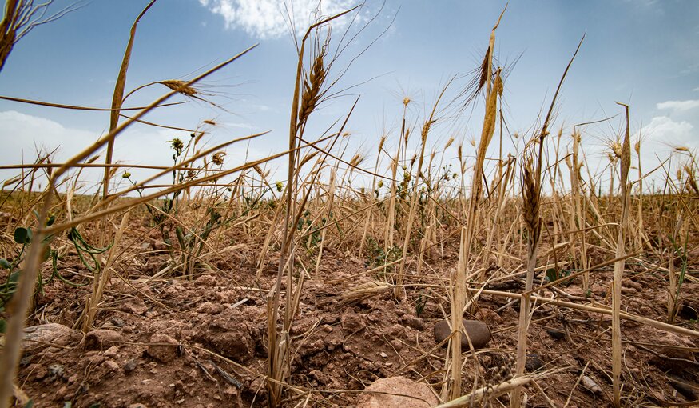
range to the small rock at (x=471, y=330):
376 mm
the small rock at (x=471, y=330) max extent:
50 mm
